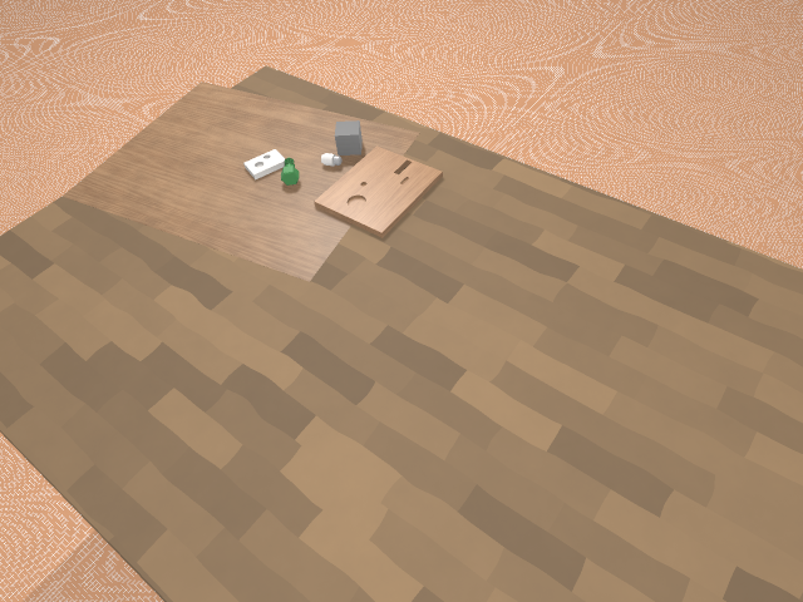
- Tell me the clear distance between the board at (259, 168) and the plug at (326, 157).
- approximately 71 mm
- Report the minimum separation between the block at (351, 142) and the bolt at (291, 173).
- approximately 89 mm
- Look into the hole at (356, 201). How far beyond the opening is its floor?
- approximately 6 mm
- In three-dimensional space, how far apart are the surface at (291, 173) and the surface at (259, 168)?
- approximately 85 mm
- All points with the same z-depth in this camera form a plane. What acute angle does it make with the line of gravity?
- approximately 51 degrees
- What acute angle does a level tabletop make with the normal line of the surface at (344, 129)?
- approximately 88 degrees
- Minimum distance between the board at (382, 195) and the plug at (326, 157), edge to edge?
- approximately 31 mm
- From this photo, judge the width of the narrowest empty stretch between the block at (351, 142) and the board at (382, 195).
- approximately 21 mm
